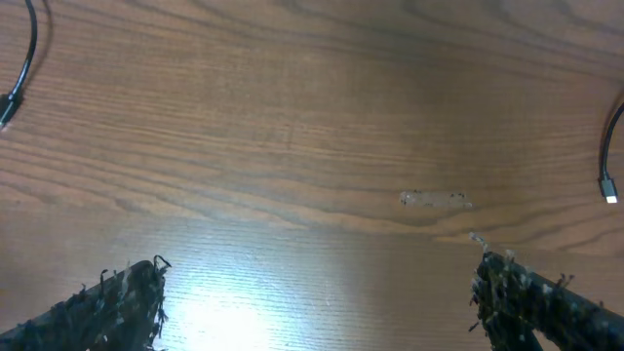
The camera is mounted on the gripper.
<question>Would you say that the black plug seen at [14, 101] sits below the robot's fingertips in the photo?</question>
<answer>no</answer>
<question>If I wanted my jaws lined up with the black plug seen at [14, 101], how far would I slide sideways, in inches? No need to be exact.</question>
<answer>12 to the left</answer>
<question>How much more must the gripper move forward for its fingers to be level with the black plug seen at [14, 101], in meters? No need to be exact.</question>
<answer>0.26</answer>
